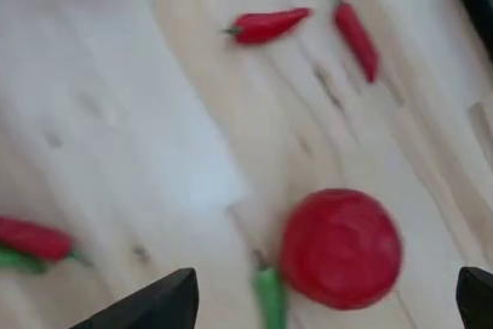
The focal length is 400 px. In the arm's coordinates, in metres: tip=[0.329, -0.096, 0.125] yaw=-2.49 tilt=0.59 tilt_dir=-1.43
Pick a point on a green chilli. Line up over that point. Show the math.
Green chilli: pixel (271, 313)
Going straight down, the gripper lands at: (240, 283)
Offset right in the image ≈ 0.018 m
Offset up in the image ≈ -0.018 m
Image right, in the arm's axes = (cos(yaw), sin(yaw)) = (cos(-2.49), sin(-2.49)) = (-0.795, -0.606)
Image up, in the arm's axes = (-sin(yaw), cos(yaw)) = (0.606, -0.795)
Move = offset right * image right + offset up * image up = 0.018 * (-0.795, -0.606) + (-0.018) * (0.606, -0.795) = (-0.025, 0.003) m
New position = tip + move = (0.329, -0.096) + (-0.025, 0.003) = (0.304, -0.093) m
Distance to move = sqrt((-0.025)^2 + 0.003^2) = 0.025 m
Lined up to begin with (within 0.02 m)? 0.025 >= 0.02, so no
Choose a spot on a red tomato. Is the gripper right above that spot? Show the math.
Red tomato: pixel (342, 247)
Going straight down, the gripper lands at: (240, 283)
Offset right in the image ≈ 0.040 m
Offset up in the image ≈ 0.018 m
Image right, in the arm's axes = (cos(yaw), sin(yaw)) = (cos(-2.49), sin(-2.49)) = (-0.795, -0.606)
Image up, in the arm's axes = (-sin(yaw), cos(yaw)) = (0.606, -0.795)
Move = offset right * image right + offset up * image up = 0.040 * (-0.795, -0.606) + 0.018 * (0.606, -0.795) = (-0.021, -0.039) m
New position = tip + move = (0.329, -0.096) + (-0.021, -0.039) = (0.308, -0.135) m
Distance to move = sqrt((-0.021)^2 + (-0.039)^2) = 0.044 m
Lined up (within 0.02 m)? 0.044 >= 0.02, so no
